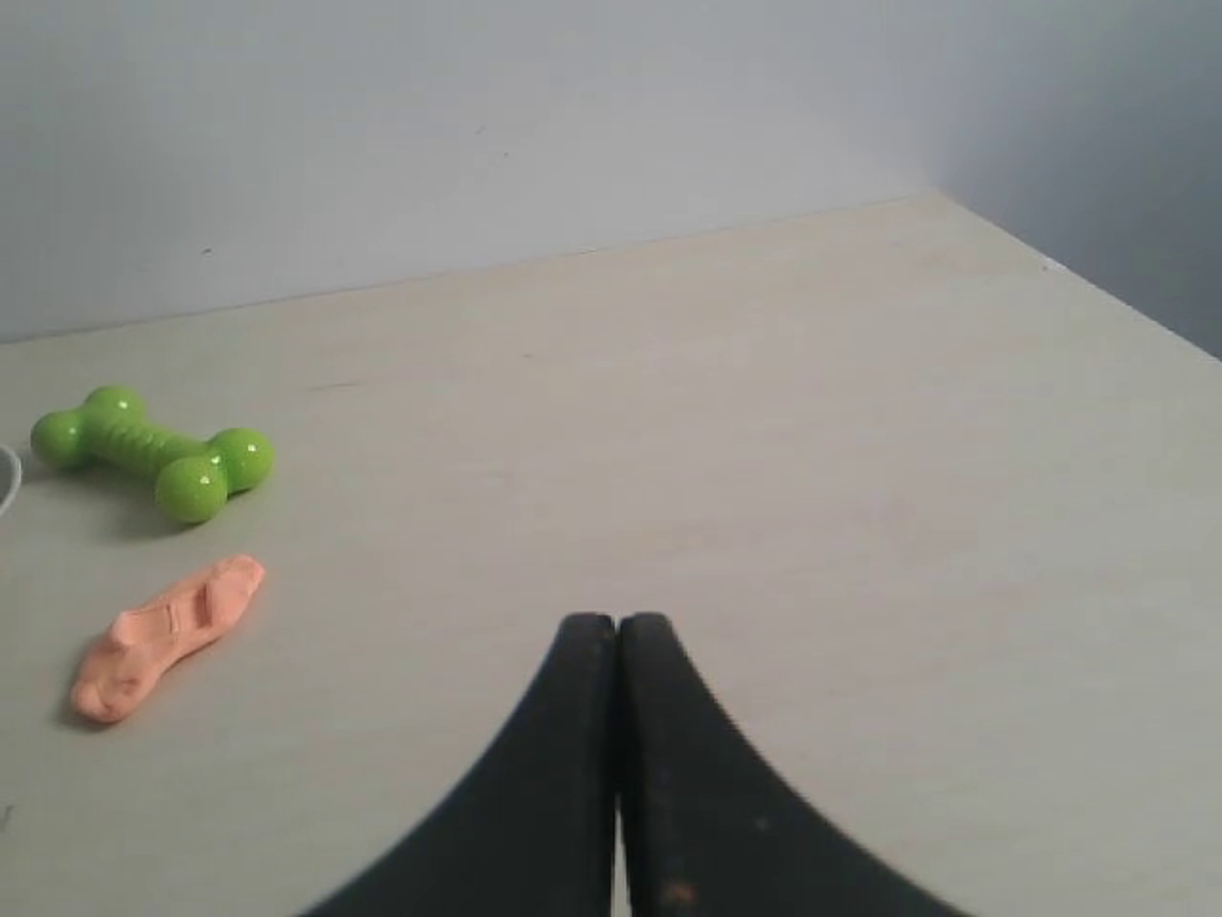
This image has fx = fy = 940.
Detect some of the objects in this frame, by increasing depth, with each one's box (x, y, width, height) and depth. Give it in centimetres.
orange plastic toy: [71, 556, 192, 168], 36.7 cm
green bone toy: [31, 386, 244, 137], 44.5 cm

